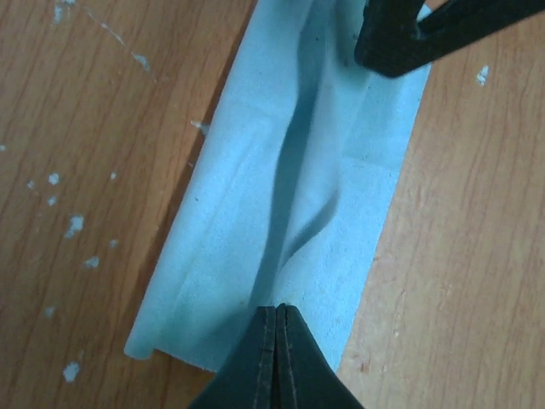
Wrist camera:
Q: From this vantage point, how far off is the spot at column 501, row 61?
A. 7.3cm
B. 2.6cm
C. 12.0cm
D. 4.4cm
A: C
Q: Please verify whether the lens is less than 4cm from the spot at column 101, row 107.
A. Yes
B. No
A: B
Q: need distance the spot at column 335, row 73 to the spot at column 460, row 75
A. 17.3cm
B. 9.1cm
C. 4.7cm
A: C
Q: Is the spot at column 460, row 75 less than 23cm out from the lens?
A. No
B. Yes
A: B
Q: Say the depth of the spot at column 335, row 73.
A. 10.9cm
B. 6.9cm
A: A
